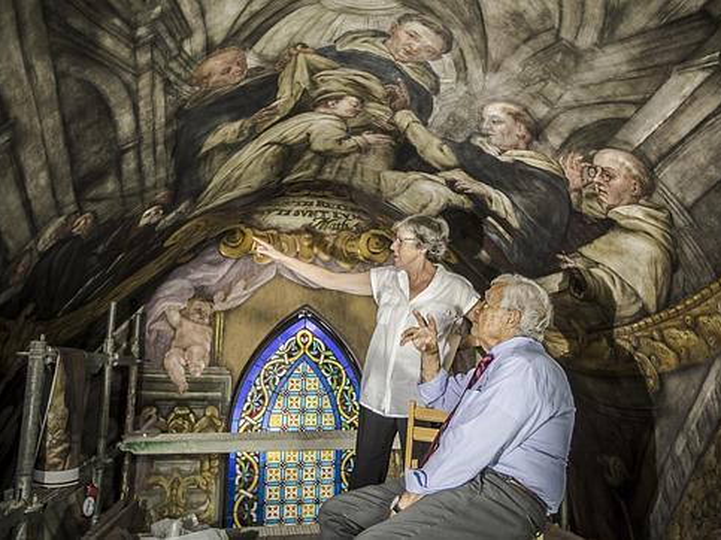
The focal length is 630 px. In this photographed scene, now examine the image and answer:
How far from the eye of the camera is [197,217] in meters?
5.11

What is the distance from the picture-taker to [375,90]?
3864mm

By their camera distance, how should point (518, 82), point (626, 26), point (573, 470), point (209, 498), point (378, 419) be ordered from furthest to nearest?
point (209, 498), point (573, 470), point (378, 419), point (518, 82), point (626, 26)

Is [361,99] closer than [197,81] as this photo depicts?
No

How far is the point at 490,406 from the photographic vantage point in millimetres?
2242

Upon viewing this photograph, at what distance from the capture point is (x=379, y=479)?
4.14m

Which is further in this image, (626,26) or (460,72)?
(460,72)

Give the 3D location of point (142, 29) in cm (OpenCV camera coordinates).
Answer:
(-90, -100, 269)

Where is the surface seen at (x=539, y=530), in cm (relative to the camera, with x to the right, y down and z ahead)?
(67, 98, 235)

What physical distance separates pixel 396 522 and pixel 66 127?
6.93ft

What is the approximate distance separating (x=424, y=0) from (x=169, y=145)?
1567 mm

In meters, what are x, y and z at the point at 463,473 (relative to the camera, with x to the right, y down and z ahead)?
(0.36, 0.71, 2.19)

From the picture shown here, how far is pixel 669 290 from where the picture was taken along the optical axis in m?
3.67

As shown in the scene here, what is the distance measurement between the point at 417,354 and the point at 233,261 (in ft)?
10.2

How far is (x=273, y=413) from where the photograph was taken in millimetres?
6476

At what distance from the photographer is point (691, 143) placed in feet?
10.2

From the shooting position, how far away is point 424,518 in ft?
7.23

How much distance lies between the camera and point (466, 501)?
7.35 feet

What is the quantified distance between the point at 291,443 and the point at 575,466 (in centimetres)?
237

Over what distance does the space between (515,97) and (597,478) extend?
2.89 m

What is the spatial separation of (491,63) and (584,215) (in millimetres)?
1207

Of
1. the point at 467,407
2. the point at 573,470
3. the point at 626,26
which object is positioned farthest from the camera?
the point at 573,470
